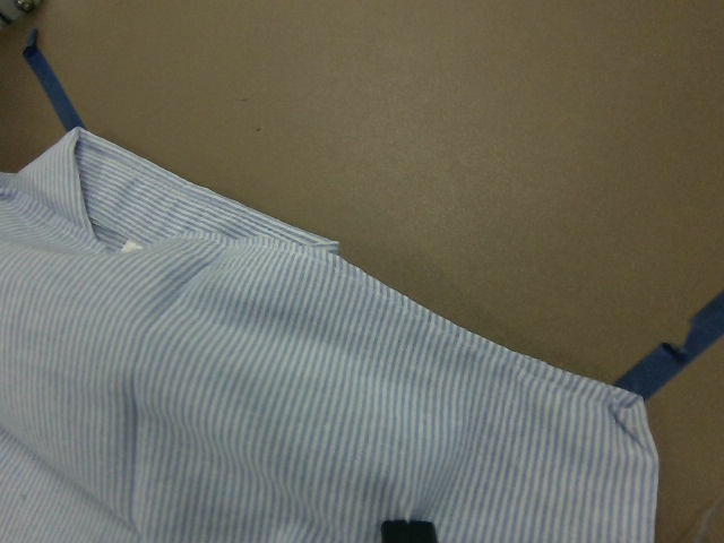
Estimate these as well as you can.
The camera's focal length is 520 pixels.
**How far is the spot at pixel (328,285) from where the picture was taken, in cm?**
19.2 cm.

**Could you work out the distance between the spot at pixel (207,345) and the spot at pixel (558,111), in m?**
0.163 m.

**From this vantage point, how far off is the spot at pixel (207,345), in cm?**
17.7 cm.

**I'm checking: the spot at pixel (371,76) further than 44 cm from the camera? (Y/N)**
N.

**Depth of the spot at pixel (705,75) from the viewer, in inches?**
7.9 in.

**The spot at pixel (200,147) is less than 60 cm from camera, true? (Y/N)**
Y.

